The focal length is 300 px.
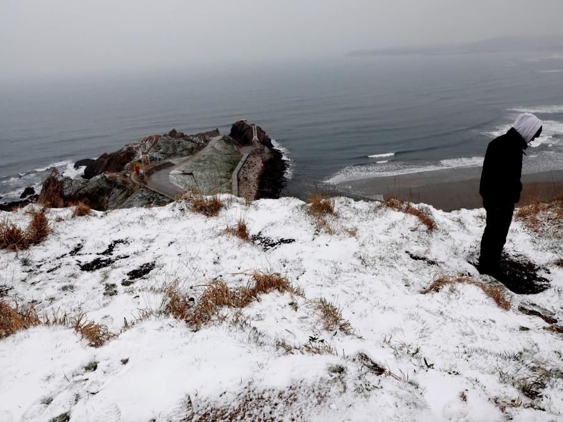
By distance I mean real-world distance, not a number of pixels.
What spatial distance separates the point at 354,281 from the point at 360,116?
5021 centimetres

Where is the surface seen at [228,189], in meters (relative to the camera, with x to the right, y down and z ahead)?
(-4.48, -1.84, 25.35)

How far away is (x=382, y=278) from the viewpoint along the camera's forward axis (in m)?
4.61

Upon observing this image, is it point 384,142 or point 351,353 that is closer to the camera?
point 351,353

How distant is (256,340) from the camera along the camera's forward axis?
2.80 meters

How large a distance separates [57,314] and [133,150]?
98.9ft

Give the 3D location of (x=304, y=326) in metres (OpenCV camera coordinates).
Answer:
(0.25, 1.22, 3.13)

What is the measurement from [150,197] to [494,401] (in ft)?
76.8

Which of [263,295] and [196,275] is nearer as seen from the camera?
[263,295]

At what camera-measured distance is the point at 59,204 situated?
2179cm

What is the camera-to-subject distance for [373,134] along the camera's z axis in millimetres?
39137

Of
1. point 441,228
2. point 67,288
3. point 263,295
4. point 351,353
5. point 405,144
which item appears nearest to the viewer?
point 351,353

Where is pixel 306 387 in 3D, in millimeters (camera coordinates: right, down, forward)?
(184, 1310, 2195)

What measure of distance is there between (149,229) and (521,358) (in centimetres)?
644

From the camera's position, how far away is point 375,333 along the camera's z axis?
328 centimetres

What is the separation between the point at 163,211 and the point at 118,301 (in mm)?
3954

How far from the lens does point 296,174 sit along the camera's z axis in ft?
97.8

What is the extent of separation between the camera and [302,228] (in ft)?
20.7

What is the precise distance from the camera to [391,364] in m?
2.61

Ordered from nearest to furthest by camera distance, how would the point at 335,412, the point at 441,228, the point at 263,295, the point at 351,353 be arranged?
the point at 335,412 → the point at 351,353 → the point at 263,295 → the point at 441,228

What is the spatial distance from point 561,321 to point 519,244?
228 centimetres

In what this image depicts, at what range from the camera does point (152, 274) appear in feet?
15.4

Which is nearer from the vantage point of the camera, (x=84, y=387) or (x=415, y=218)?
(x=84, y=387)
